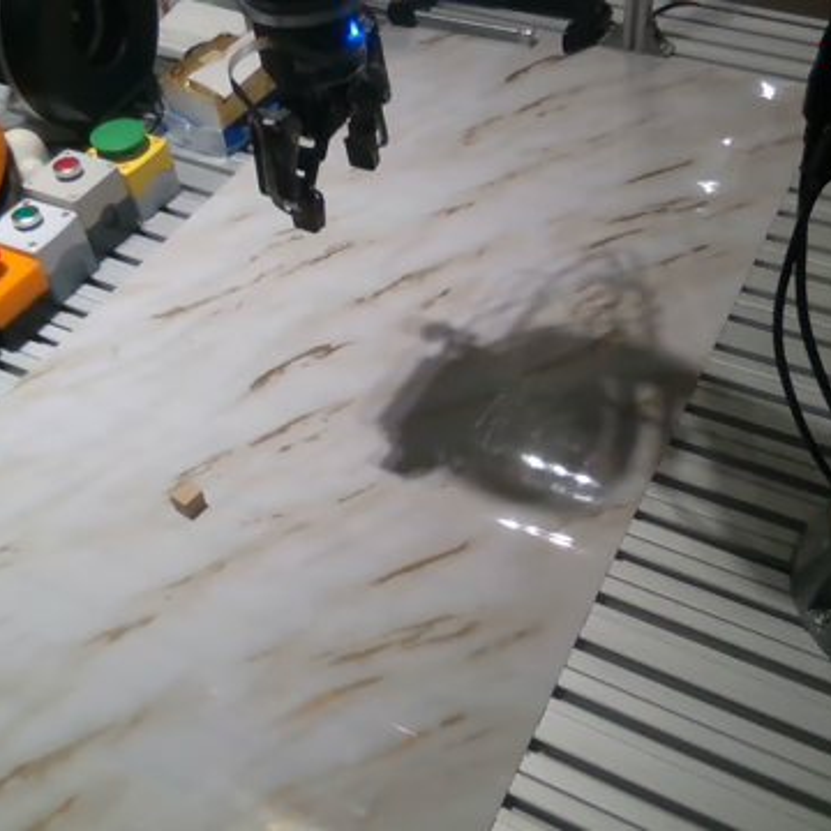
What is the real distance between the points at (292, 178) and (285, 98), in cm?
5.6
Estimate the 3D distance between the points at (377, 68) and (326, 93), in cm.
6.9
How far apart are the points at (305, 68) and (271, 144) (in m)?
0.06
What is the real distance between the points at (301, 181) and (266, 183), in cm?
2.6
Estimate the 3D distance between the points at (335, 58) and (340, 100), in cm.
6.2
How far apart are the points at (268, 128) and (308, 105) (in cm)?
3.7
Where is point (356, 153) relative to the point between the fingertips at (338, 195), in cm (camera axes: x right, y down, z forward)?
1.3, -3.8, 1.9
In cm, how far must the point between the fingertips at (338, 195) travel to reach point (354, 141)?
4.8
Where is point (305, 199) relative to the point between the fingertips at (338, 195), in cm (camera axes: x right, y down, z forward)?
-1.7, 1.4, -5.3
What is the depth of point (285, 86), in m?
0.74
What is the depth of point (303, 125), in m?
0.76
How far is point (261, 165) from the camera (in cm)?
75.7
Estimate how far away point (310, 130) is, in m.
0.77
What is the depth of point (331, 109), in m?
0.77
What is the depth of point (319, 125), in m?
0.77
